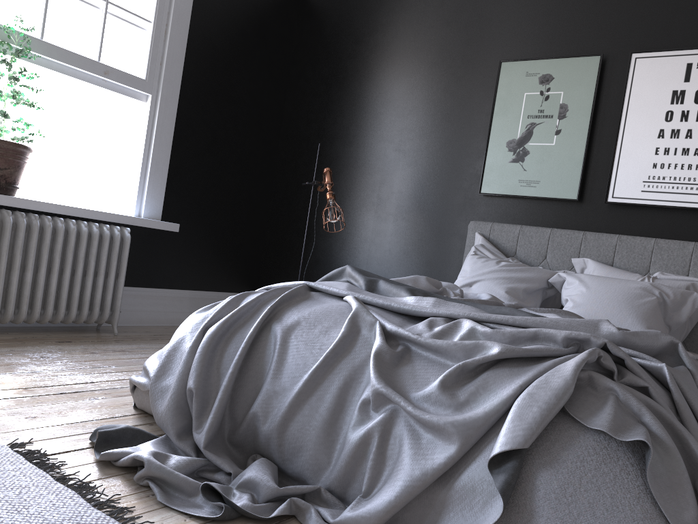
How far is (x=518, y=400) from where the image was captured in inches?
70.0

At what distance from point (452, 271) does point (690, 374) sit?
3.04m

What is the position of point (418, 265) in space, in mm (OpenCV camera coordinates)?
(601, -78, 5195)

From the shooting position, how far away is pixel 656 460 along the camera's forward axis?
1.65m

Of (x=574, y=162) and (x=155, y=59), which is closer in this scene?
(x=574, y=162)

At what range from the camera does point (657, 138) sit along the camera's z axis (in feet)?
13.5

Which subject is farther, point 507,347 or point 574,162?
point 574,162

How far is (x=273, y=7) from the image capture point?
593cm

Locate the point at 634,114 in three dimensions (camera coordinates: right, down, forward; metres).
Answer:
(1.99, -1.11, 4.22)

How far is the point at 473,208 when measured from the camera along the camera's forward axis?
493 centimetres

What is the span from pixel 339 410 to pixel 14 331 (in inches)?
120

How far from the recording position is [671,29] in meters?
4.16

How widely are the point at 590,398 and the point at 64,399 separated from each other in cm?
230

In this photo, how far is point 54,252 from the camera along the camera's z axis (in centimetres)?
415

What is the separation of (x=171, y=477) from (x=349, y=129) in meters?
4.32

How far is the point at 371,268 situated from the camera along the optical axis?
5480mm

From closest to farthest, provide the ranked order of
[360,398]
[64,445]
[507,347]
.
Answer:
[507,347]
[360,398]
[64,445]

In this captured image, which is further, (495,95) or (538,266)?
(495,95)

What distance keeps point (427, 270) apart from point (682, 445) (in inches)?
137

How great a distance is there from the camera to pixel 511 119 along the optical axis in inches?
187

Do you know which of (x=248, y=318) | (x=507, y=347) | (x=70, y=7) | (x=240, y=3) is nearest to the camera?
(x=507, y=347)

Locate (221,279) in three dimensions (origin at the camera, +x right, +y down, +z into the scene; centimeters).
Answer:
(-124, 5, 588)

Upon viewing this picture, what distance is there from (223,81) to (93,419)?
380 cm
